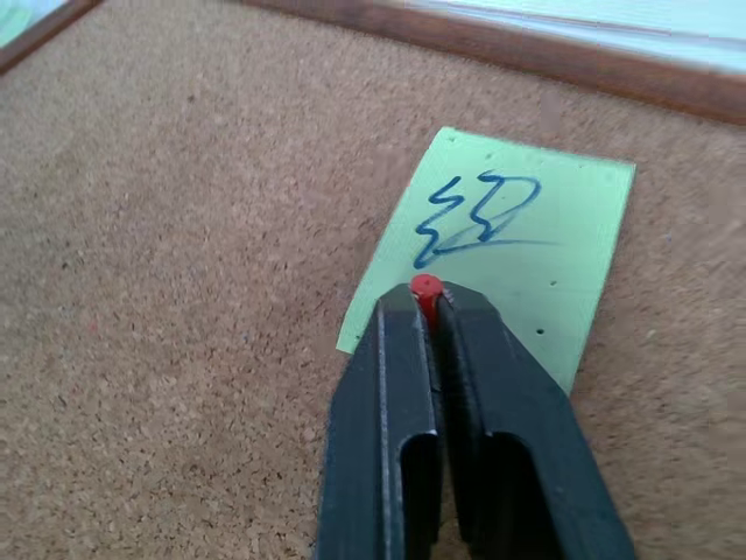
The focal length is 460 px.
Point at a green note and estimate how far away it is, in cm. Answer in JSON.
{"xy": [513, 251], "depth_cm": 11.3}
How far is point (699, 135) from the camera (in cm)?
12.0
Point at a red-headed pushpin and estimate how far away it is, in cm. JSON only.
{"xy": [424, 287], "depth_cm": 9.8}
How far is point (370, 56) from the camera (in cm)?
16.8
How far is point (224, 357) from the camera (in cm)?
11.5
